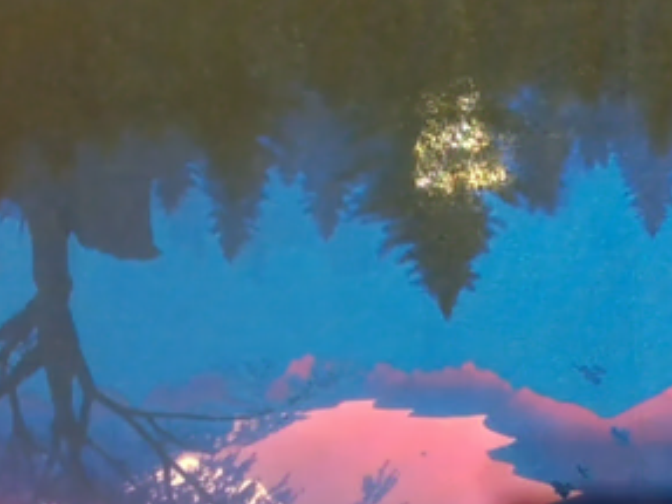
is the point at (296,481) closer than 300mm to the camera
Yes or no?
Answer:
no
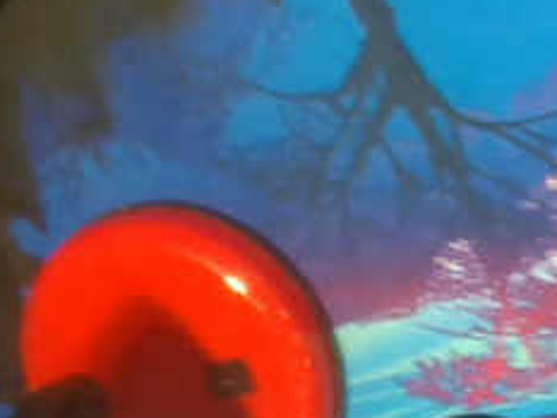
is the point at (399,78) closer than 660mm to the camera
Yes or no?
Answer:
yes
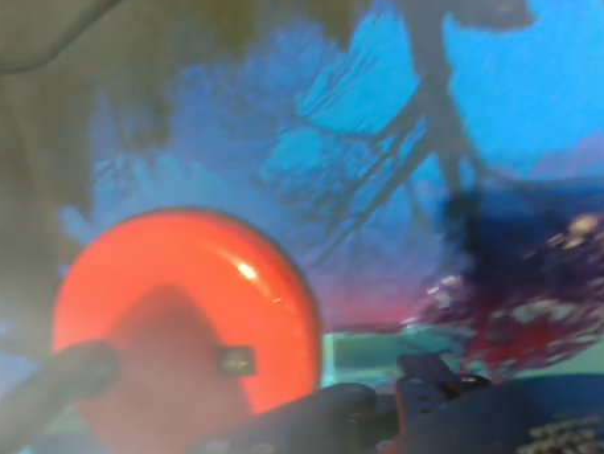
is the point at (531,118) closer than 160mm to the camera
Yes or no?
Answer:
no
